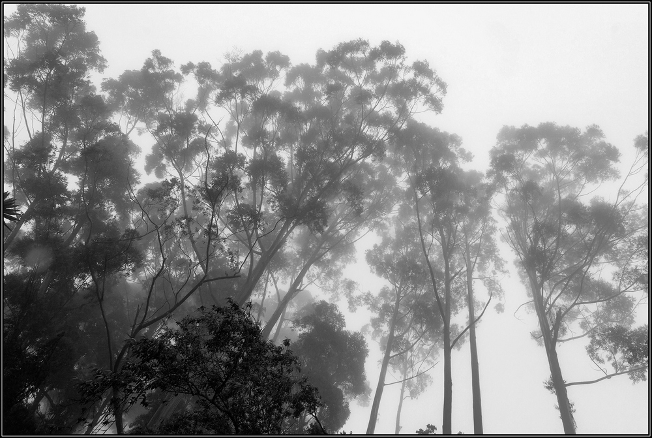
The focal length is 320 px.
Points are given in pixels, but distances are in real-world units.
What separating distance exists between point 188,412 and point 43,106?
56.6ft

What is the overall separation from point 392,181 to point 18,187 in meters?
19.4

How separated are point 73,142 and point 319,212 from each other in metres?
14.0

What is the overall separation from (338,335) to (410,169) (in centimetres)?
933

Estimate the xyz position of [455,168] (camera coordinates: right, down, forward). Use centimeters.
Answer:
(766, -297, 1906)

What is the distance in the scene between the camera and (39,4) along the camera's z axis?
1700 cm

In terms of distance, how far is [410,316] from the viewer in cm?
1986

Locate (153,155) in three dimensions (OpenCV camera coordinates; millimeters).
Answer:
(-10745, -3981, 20078)

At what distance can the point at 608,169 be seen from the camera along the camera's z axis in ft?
54.7

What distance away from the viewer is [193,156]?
16078 mm

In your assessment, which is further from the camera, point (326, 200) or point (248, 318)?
point (326, 200)

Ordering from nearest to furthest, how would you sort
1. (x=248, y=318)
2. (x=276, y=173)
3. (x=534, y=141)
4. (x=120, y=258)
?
(x=248, y=318)
(x=120, y=258)
(x=276, y=173)
(x=534, y=141)

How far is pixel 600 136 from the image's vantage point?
17.2 m

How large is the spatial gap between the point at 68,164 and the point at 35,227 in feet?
12.9

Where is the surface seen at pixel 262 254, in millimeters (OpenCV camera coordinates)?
(-2677, 1510, 13570)

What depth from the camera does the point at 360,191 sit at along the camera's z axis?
14.7 metres

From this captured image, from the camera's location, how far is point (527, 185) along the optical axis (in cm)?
1548

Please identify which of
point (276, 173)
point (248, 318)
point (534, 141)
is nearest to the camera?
point (248, 318)

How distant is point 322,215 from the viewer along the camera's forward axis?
1352 centimetres

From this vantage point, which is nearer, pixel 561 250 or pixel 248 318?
pixel 248 318

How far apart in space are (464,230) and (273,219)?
11.1 meters

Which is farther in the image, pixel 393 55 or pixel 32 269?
pixel 393 55

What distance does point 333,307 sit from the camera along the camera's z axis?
57.6ft
